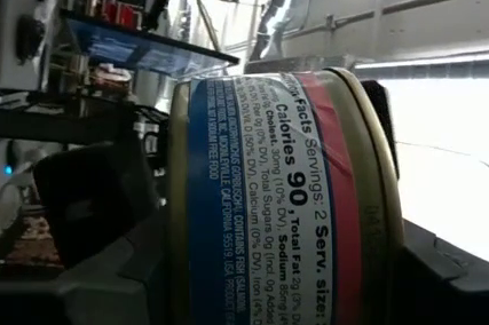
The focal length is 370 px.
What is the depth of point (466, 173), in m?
1.93
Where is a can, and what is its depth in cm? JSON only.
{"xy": [284, 205], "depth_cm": 7.1}
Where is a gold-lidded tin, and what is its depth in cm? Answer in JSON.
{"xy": [332, 81], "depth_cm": 8.8}
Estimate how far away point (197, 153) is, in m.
0.07
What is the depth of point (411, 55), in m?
2.49
